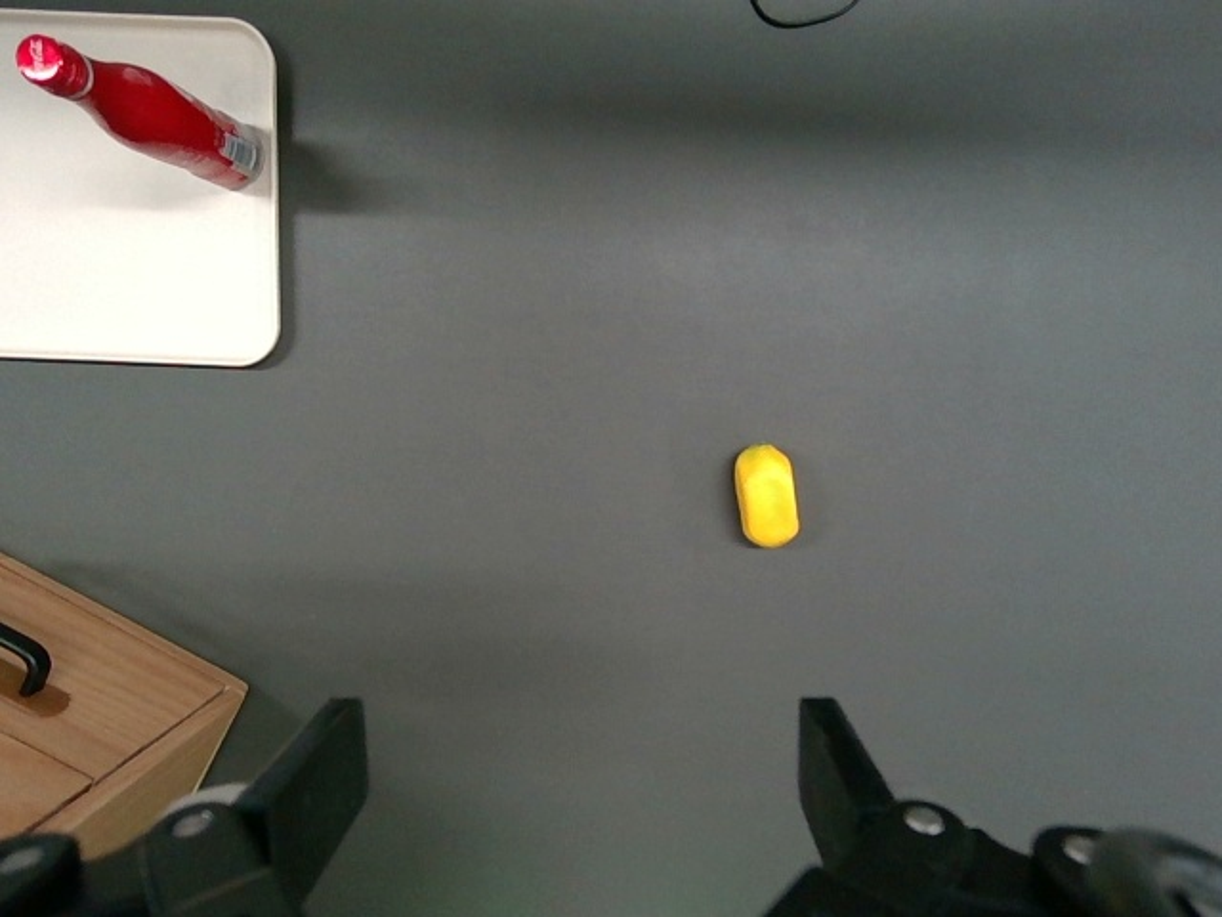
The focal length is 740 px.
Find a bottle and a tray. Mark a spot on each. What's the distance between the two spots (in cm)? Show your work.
Bottle: at (138, 106), depth ≈ 45.0 cm
Tray: at (134, 262), depth ≈ 59.3 cm
Gap in the image plane ≈ 11.4 cm
Depth gap = 59.3 − 45.0 = 14.3 cm
Straight-line distance = √(gap in the image plane² + depth gap²) = √(11.4² + 14.3²) = 18.3 cm
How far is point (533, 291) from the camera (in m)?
0.592
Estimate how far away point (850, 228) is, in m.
0.584
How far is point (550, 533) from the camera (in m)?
0.617
